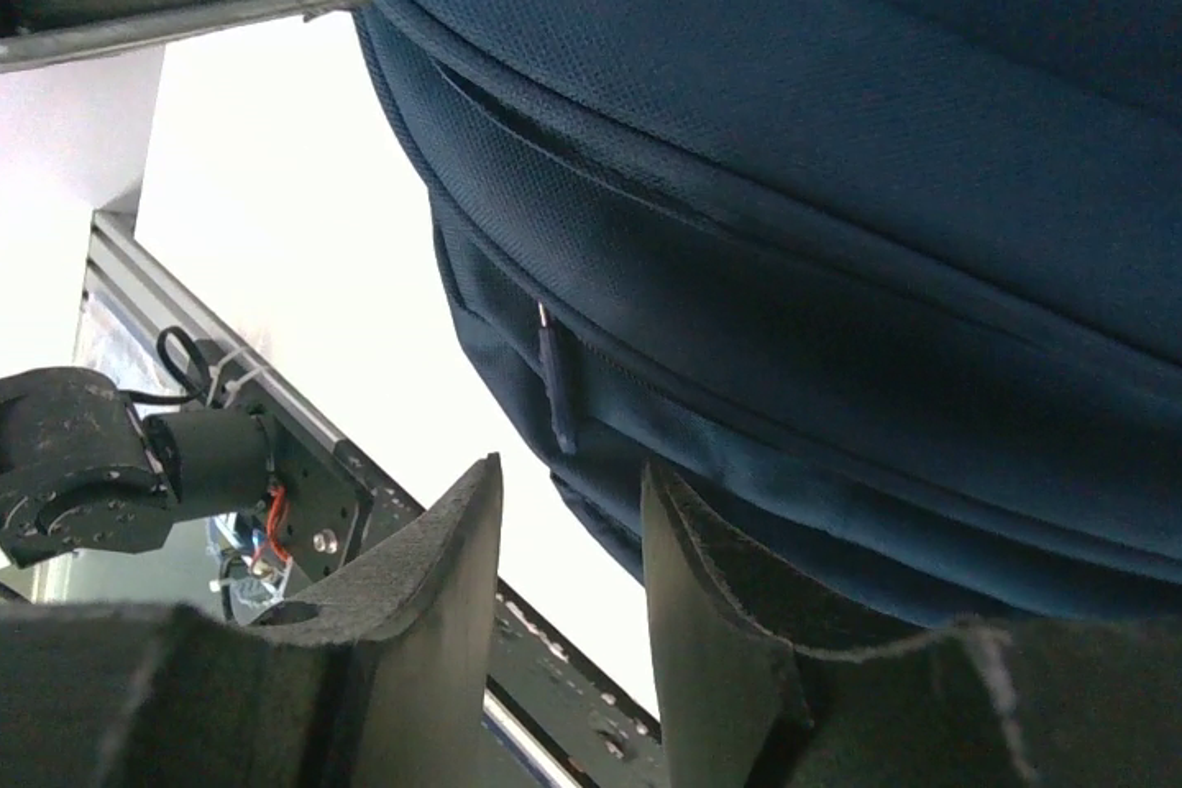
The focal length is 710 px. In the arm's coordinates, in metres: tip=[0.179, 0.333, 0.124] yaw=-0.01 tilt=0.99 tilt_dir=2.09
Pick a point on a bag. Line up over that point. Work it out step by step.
Bag: pixel (851, 238)
Going straight down, the gripper lands at: (618, 462)
Error right in the image ≈ 0.059 m
Error up in the image ≈ 0.044 m
Image right, in the arm's axes = (cos(yaw), sin(yaw)) = (cos(-0.01), sin(-0.01)) = (1.000, -0.010)
Image up, in the arm's axes = (-sin(yaw), cos(yaw)) = (0.010, 1.000)
Move = error right * image right + error up * image up = 0.059 * (1.000, -0.010) + 0.044 * (0.010, 1.000) = (0.059, 0.043) m
Goal = tip + move = (0.179, 0.333) + (0.059, 0.043) = (0.238, 0.376) m
Length of the move = sqrt(0.059^2 + 0.043^2) = 0.073 m
Already lined up (within 0.02 m)? 0.073 >= 0.02, so no
